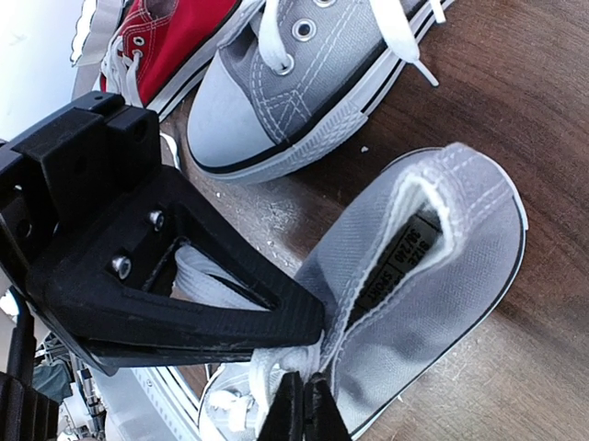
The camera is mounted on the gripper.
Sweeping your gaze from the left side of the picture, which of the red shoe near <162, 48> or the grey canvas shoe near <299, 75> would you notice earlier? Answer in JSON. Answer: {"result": "the red shoe"}
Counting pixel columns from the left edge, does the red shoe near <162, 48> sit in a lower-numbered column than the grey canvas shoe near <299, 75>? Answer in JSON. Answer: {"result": "yes"}
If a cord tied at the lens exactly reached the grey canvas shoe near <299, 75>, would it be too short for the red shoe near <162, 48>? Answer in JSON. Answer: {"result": "yes"}
